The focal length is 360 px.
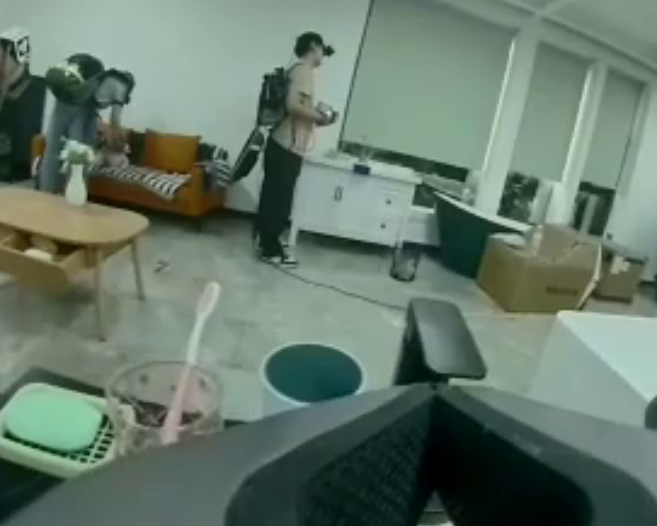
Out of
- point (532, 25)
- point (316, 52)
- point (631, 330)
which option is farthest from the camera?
point (532, 25)

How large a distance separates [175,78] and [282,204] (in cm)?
182.3

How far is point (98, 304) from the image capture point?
155.9 cm

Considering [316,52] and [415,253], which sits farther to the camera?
[415,253]

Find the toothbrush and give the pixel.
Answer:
(195, 340)

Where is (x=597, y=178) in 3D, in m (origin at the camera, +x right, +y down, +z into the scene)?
(3.039, -0.923, 3.356)

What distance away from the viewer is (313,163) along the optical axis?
2.932m

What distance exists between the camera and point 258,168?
340.7cm

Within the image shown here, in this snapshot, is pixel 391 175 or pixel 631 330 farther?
pixel 391 175

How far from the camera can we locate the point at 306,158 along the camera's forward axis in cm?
291.7

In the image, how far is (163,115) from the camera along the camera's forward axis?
10.850ft

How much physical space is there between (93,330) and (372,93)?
9.593 feet

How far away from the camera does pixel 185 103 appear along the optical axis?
3.268 meters

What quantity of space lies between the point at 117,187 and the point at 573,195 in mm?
4411

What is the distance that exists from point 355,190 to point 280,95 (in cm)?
102.1

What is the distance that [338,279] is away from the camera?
2.628 metres

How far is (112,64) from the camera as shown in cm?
314.2

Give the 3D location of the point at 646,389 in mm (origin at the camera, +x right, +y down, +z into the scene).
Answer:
(832, 386, 749)
